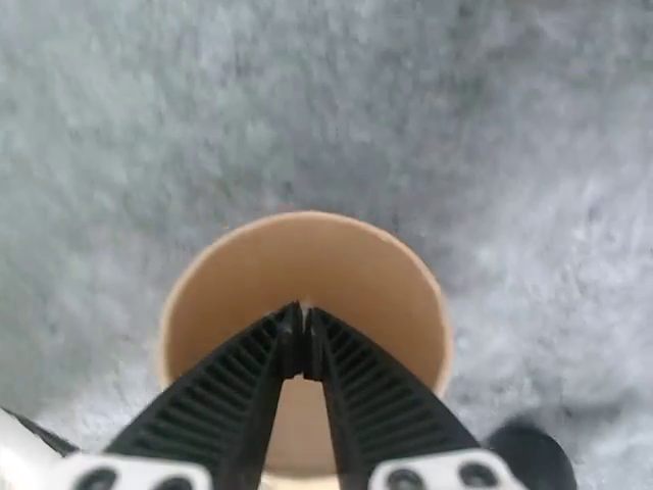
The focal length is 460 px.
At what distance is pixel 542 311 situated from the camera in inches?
6.94

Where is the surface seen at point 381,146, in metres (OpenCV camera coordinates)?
(0.019, -0.030, 0.151)

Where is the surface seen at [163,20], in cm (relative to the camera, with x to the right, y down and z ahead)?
(-4.7, -6.5, 13.7)

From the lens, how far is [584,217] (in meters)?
0.156

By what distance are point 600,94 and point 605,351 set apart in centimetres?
10.2

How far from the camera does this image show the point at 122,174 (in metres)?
0.162

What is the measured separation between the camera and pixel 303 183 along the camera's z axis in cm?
15.9

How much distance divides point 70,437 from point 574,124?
0.266 metres

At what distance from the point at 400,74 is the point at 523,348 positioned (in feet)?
0.388

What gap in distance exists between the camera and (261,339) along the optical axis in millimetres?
117

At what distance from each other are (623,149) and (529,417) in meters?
0.121

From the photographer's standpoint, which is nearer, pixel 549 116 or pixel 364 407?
pixel 364 407

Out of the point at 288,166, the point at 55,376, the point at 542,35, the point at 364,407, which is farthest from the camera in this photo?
the point at 55,376

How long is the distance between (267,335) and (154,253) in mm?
81

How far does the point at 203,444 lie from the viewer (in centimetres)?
8.2

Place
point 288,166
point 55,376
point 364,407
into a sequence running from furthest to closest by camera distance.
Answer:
point 55,376, point 288,166, point 364,407

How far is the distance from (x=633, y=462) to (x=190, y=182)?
0.231 metres

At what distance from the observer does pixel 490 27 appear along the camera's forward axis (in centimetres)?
13.1

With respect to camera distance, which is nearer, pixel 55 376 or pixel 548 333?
pixel 548 333

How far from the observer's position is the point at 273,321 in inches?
4.82

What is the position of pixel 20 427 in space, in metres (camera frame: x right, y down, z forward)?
(-0.150, 0.093, 0.230)

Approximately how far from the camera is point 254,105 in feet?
0.484

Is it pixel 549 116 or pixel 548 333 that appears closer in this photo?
pixel 549 116
